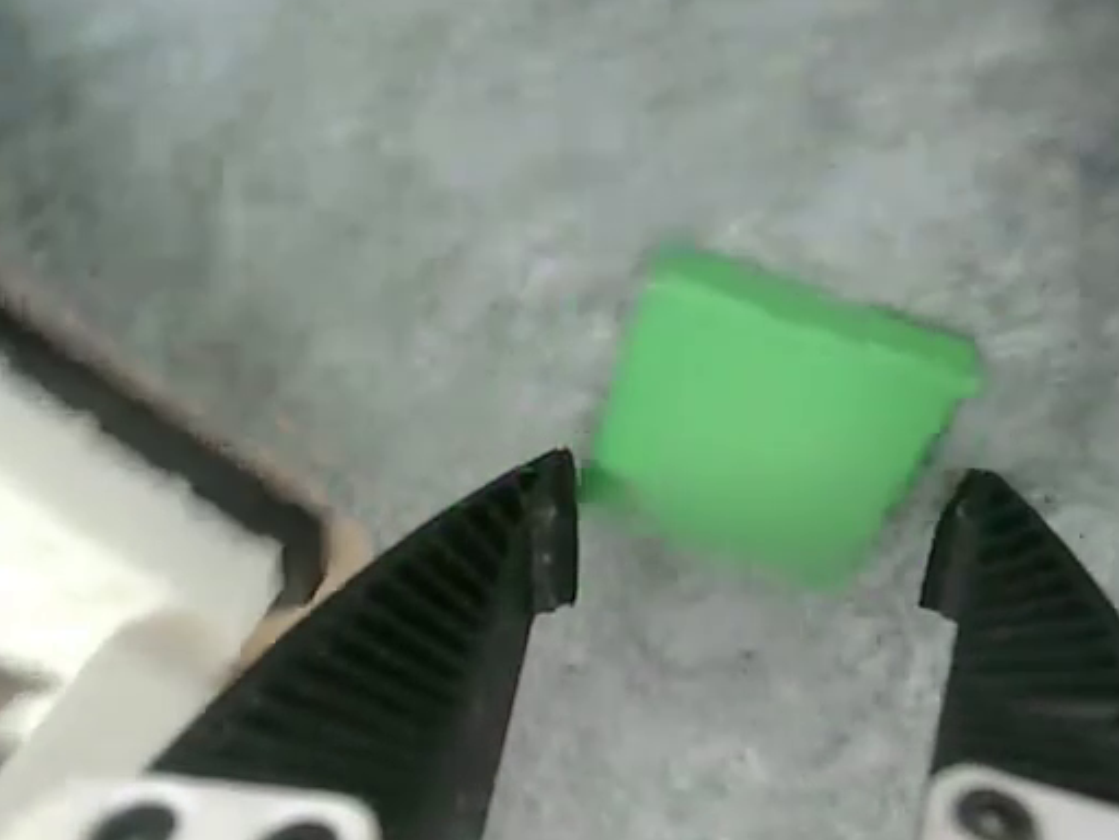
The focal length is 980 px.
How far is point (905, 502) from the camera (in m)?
0.128
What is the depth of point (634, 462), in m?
0.128
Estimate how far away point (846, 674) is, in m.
0.146
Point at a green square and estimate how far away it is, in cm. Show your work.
Position in the image: (779, 410)
Endpoints: (617, 368), (916, 470)
Apparent size = √((916 - 617)² + (470 - 368)²) = 316 px
True size ≈ 3.8 cm
Distance from the camera = focal length × true size / apparent size = 980 × 3.8 / 316 = 11.8 cm
